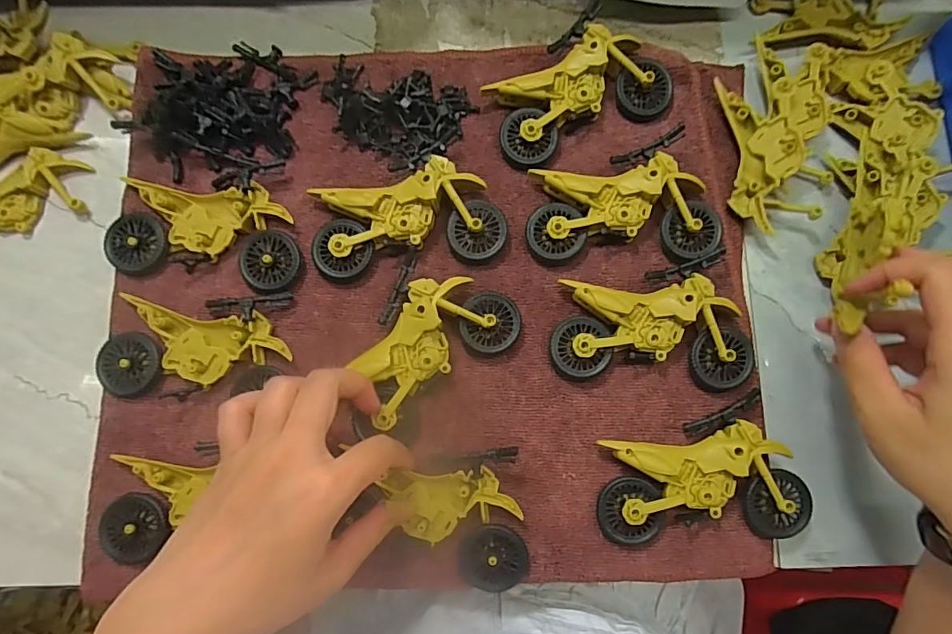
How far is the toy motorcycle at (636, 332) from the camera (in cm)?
28.3
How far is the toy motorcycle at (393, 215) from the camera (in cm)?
28.9
